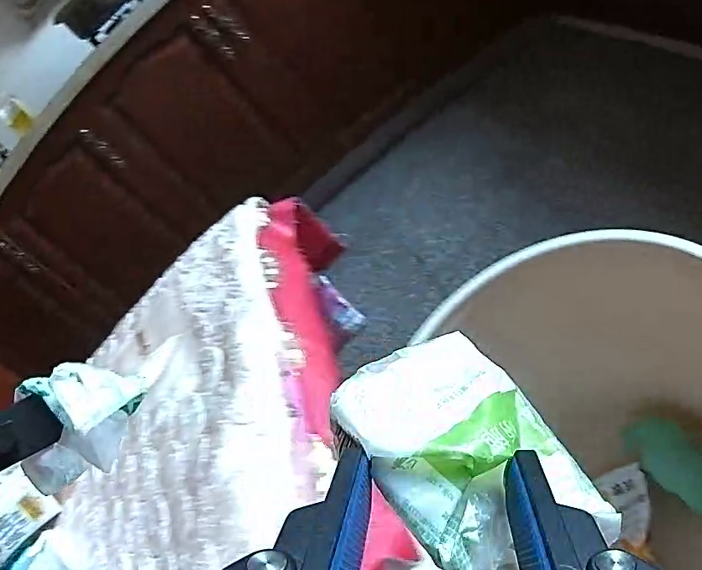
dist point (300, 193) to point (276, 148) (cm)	16
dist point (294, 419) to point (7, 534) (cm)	33
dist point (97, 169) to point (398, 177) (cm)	82
